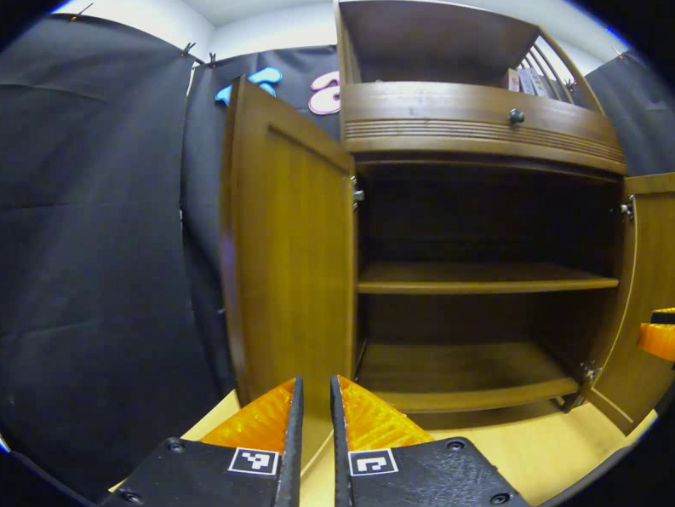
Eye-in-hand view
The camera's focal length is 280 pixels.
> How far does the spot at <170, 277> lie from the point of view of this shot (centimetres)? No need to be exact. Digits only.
70
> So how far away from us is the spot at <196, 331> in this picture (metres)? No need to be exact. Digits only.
0.78
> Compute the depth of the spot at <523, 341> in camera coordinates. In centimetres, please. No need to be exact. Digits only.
65
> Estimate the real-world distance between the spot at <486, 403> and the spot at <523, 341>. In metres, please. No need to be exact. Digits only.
0.36
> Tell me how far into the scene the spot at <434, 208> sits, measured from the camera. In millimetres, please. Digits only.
619
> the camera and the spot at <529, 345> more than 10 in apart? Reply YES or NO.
YES.
